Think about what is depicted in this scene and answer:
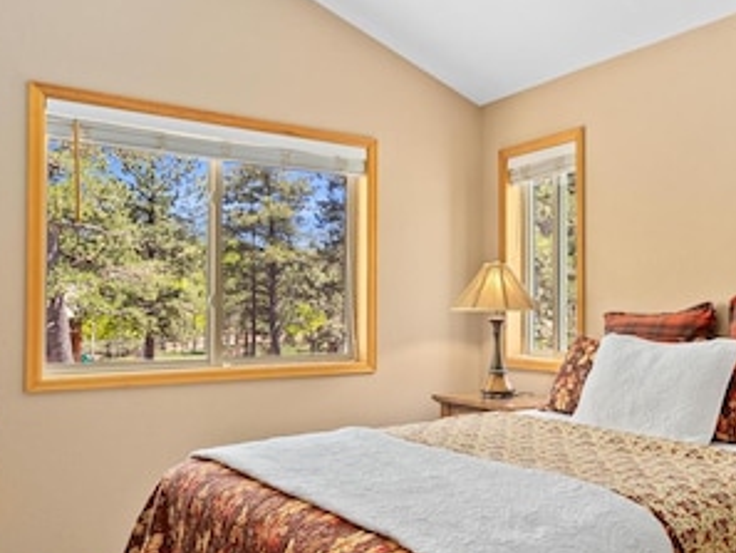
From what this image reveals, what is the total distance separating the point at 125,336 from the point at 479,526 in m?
2.50

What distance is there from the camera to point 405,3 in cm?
373

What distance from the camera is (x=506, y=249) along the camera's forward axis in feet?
13.8

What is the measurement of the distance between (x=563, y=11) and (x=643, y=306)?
4.52ft

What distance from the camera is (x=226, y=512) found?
6.28 ft

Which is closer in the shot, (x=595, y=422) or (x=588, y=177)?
(x=595, y=422)

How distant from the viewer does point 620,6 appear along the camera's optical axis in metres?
3.14

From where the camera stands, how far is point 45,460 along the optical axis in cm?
330

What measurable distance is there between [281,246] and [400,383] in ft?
3.14

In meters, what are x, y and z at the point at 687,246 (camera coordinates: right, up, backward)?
(1.40, 0.13, -3.08)

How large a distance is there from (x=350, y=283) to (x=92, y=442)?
144cm

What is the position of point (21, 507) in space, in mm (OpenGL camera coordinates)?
(-1327, -921, -3232)

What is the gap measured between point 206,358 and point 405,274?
3.65ft

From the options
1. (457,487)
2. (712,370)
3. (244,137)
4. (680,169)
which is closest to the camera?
(457,487)

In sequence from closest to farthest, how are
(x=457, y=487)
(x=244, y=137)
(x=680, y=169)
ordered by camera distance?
(x=457, y=487) → (x=680, y=169) → (x=244, y=137)

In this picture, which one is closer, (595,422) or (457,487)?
(457,487)

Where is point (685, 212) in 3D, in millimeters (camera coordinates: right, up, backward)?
(1389, 286, -3096)

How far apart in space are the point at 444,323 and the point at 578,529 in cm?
285

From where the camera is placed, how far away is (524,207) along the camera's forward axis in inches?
167

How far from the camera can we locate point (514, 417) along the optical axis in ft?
9.22

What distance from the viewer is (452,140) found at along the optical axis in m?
4.35

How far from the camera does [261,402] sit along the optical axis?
377 centimetres

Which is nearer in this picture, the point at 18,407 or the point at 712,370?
the point at 712,370
